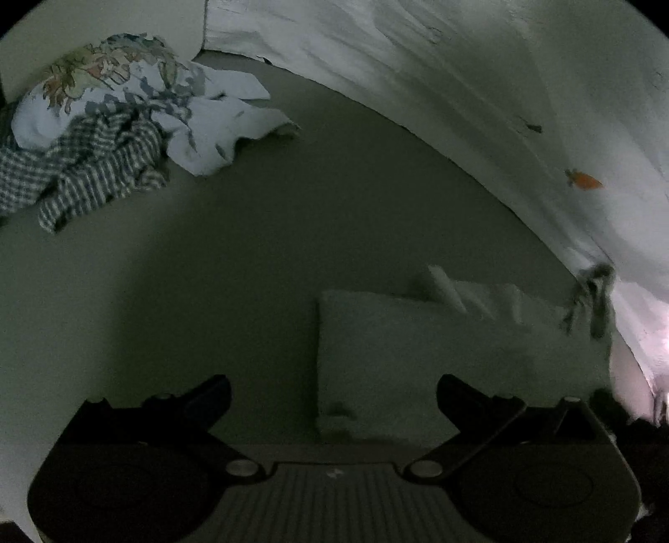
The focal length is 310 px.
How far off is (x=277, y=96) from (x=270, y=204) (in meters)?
0.24

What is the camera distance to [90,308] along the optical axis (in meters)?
0.20

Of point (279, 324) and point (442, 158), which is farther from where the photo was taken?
point (442, 158)

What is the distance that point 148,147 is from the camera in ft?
0.83

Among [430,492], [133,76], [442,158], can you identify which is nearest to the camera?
[430,492]

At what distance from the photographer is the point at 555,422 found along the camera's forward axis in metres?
0.07

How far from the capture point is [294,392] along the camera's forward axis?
233mm

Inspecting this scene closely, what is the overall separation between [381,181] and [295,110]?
17.5 centimetres

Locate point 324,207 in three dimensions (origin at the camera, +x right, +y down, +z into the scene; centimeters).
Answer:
(-0.7, -9.7, 32.3)

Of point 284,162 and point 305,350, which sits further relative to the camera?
point 284,162

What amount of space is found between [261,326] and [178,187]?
6.74 inches

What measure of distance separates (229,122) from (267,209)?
0.13 m

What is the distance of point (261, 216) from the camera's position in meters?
0.29

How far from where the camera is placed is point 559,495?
0.04 metres

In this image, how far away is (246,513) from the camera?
0.149 ft

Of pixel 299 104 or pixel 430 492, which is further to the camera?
pixel 299 104

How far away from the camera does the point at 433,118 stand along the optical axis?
17.33 inches

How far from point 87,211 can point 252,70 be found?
381 millimetres

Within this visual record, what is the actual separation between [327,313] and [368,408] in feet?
0.29

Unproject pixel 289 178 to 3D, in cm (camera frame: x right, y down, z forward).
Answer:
(-4.6, -13.3, 32.6)

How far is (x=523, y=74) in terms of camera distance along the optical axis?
0.988ft

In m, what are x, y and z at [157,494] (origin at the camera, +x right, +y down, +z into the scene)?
(-0.034, 0.039, 0.045)

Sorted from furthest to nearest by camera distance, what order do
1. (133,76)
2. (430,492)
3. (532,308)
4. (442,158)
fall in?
(442,158) → (532,308) → (133,76) → (430,492)
